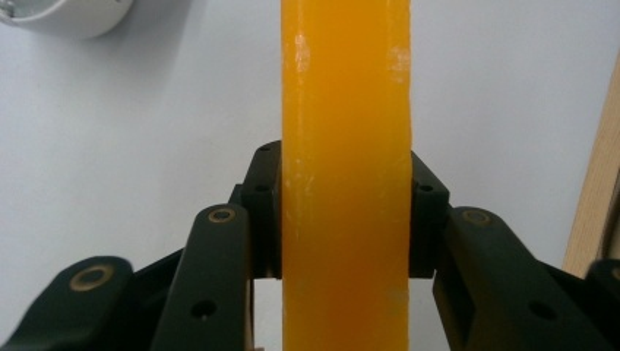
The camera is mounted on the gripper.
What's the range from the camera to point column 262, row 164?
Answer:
I'd say 9.9cm.
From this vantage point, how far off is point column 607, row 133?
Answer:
The depth is 17.5cm.
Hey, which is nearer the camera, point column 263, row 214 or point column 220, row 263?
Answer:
Closer: point column 220, row 263
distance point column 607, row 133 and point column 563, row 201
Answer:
I get 4.5cm.
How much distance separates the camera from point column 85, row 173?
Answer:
Its depth is about 18.5cm.
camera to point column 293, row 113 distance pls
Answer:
Roughly 7.8cm from the viewpoint.
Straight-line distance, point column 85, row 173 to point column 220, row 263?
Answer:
Estimated: 16.9cm.
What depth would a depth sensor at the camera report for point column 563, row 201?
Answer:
17.4cm or so.
